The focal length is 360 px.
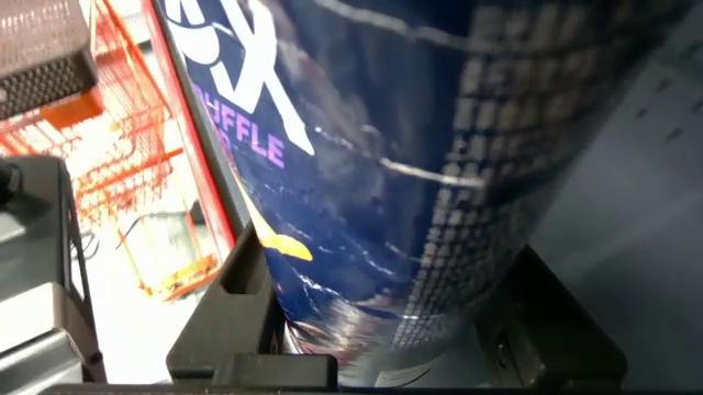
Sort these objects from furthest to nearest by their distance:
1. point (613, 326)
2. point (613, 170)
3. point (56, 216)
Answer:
point (56, 216)
point (613, 170)
point (613, 326)

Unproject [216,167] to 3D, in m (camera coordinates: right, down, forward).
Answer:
(-0.112, -0.024, 0.307)

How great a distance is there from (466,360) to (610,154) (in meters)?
0.21

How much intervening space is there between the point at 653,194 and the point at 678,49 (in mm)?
99

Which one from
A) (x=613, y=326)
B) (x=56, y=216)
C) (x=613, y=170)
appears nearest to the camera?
(x=613, y=326)

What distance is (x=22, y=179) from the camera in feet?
1.41

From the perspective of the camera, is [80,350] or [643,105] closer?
[643,105]

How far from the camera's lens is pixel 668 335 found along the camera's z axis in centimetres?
21.0

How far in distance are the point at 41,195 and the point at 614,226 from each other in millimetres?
566

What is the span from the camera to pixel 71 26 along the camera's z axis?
565mm

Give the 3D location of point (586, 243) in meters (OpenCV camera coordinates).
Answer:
(0.161, 0.033, 0.248)

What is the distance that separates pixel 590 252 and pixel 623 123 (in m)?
0.11

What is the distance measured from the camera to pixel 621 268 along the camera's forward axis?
0.773 ft

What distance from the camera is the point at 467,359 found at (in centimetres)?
20.5

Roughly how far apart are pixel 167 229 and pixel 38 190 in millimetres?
888

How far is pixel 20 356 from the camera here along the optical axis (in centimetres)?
31.9

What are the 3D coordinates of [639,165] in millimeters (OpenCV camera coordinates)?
(220, -23, 276)

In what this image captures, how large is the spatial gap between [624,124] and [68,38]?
0.71 meters

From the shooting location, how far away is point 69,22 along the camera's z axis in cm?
57.0

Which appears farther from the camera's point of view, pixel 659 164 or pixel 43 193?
pixel 43 193

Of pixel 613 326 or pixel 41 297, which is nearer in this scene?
pixel 613 326

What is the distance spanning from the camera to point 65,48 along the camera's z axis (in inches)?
21.31

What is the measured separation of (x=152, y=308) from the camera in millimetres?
1142
